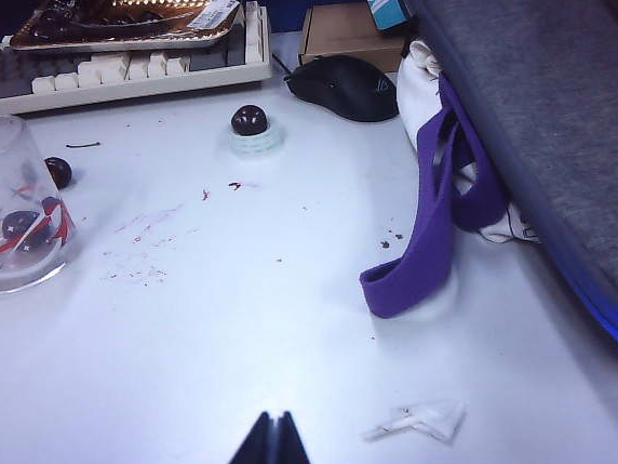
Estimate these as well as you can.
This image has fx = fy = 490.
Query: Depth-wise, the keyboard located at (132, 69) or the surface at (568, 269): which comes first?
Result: surface at (568, 269)
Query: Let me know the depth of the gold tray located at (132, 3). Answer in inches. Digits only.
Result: 22.7
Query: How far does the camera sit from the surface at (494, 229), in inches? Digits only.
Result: 11.8
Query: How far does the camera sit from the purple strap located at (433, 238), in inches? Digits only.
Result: 10.3
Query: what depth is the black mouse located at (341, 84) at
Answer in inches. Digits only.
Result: 17.8
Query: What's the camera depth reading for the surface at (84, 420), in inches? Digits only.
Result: 9.6
